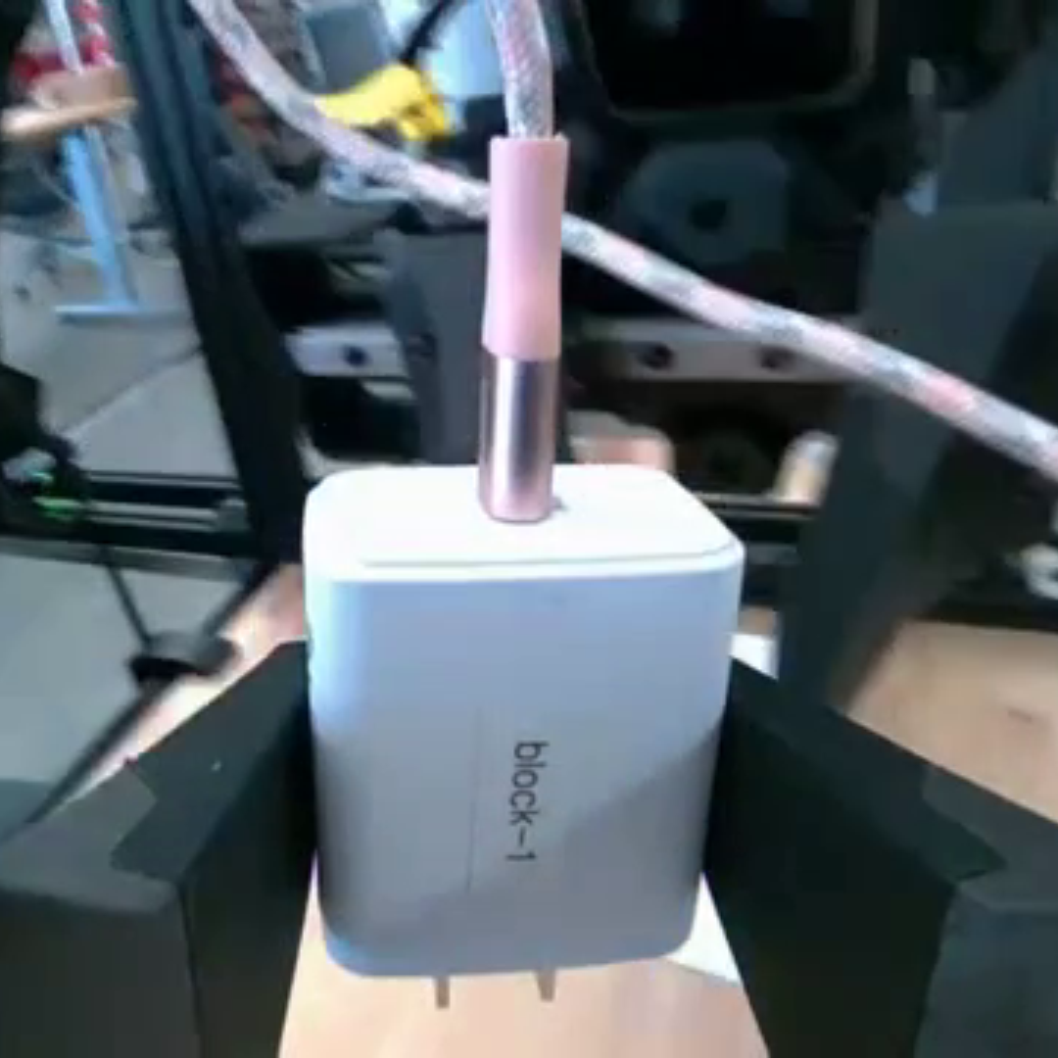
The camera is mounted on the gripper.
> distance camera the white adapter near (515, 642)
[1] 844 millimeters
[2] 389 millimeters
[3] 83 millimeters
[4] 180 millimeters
3
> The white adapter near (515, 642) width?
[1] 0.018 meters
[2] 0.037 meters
2
